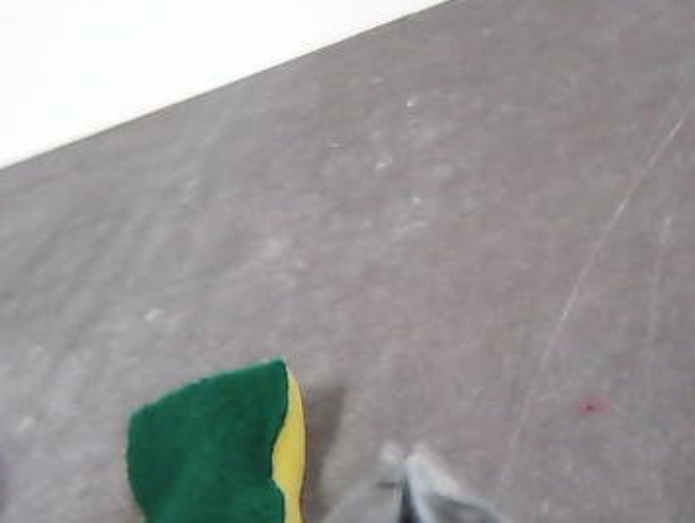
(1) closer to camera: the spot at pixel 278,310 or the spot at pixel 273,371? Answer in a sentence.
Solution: Between the spot at pixel 278,310 and the spot at pixel 273,371, the one closer to the camera is the spot at pixel 273,371.
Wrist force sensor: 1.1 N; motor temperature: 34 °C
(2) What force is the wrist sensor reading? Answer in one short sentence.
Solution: The wrist force sensor reads 1.1 N.
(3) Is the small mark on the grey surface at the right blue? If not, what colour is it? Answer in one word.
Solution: Pink
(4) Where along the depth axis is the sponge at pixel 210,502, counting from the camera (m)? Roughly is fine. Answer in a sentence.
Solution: In this image, the depth of the sponge at pixel 210,502 is roughly 0.29 m.
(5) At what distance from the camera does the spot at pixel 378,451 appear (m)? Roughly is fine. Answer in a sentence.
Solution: The estimated depth of the spot at pixel 378,451 from the camera is 0.32 m.
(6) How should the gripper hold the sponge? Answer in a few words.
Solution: Gently, by its opposite sides
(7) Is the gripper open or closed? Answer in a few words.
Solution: Can't tell from this view
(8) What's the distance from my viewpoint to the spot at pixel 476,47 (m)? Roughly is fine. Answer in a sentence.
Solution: The spot at pixel 476,47 lies at roughly 0.63 m from the camera.
